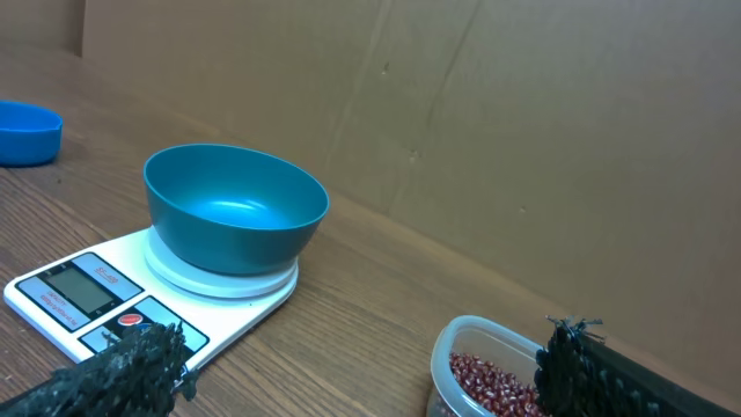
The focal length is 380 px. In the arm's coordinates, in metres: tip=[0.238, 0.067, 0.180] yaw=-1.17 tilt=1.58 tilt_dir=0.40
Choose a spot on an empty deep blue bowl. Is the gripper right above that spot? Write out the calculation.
Empty deep blue bowl: at (235, 209)
Spot straight below the gripper: below the image
Gap right in the image: about -0.103 m
Gap up in the image: about 0.304 m
Image right, in the arm's axes = (cos(yaw), sin(yaw)) = (cos(-1.17), sin(-1.17)) = (0.390, -0.921)
Image up, in the arm's axes = (-sin(yaw), cos(yaw)) = (0.921, 0.390)
Move = gap right * image right + gap up * image up = -0.103 * (0.390, -0.921) + 0.304 * (0.921, 0.390) = (0.240, 0.213) m
New position = tip + move = (0.238, 0.067) + (0.240, 0.213) = (0.478, 0.280) m
Length of the move = sqrt(0.240^2 + 0.213^2) = 0.321 m
Lined up (within 0.02 m)? 0.321 >= 0.02, so no
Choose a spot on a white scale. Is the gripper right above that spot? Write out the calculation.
White scale: at (110, 295)
Spot straight below the gripper: below the image
Gap right in the image: about -0.150 m
Gap up in the image: about 0.162 m
Image right, in the arm's axes = (cos(yaw), sin(yaw)) = (cos(-1.17), sin(-1.17)) = (0.390, -0.921)
Image up, in the arm's axes = (-sin(yaw), cos(yaw)) = (0.921, 0.390)
Move = gap right * image right + gap up * image up = -0.150 * (0.390, -0.921) + 0.162 * (0.921, 0.390) = (0.091, 0.201) m
New position = tip + move = (0.238, 0.067) + (0.091, 0.201) = (0.329, 0.268) m
Length of the move = sqrt(0.091^2 + 0.201^2) = 0.221 m
Lined up (within 0.02 m)? 0.221 >= 0.02, so no
